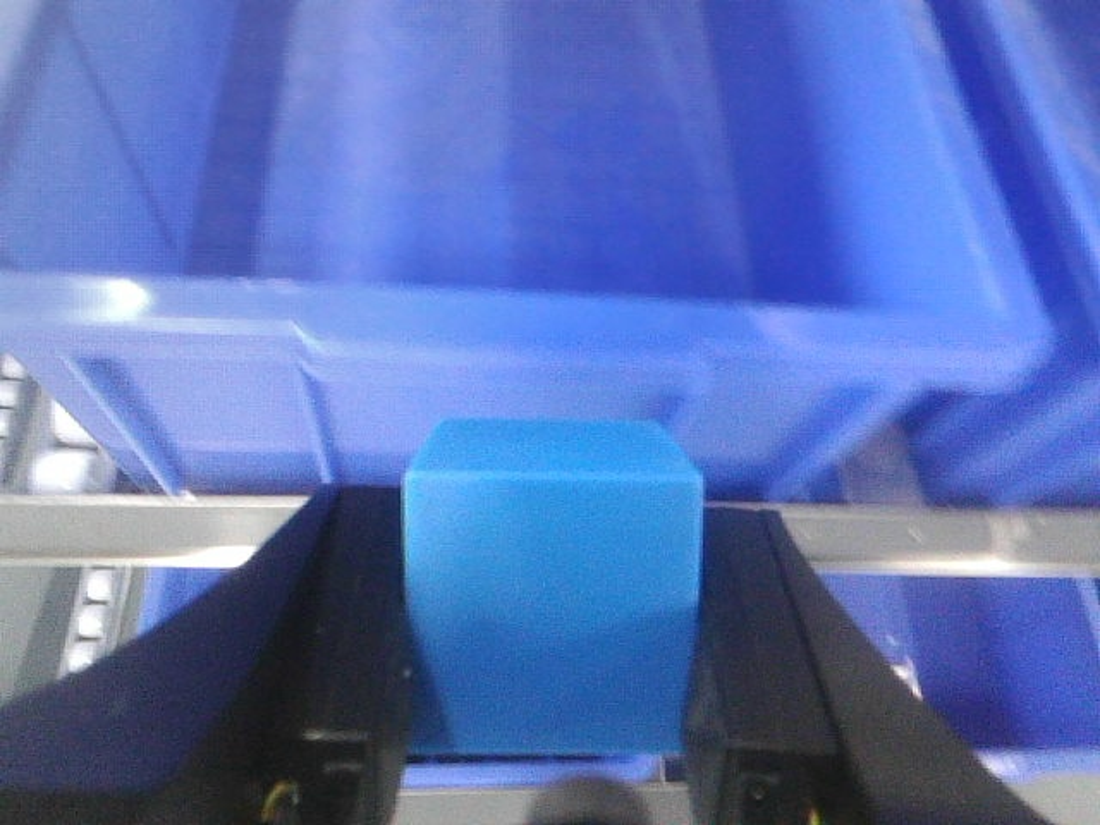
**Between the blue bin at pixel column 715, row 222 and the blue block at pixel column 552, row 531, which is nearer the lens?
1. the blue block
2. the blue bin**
1

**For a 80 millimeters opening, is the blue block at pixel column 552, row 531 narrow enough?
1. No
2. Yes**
2

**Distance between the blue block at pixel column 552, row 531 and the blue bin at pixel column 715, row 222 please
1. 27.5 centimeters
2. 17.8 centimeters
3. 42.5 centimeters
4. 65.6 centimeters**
3

